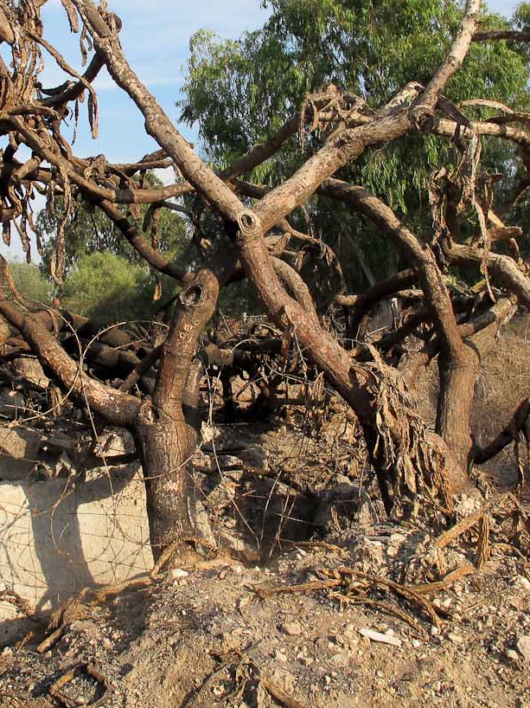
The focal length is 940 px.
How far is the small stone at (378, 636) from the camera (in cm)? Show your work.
Endpoints: (358, 631), (402, 642)
Physical size: about 15.4 cm
Size in pixels = sqrt((402 - 358)^2 + (642 - 631)^2) = 45 px
Depth = focal length * physical size / size in pixels = 940 * 15.4 / 45 = 321.7 cm
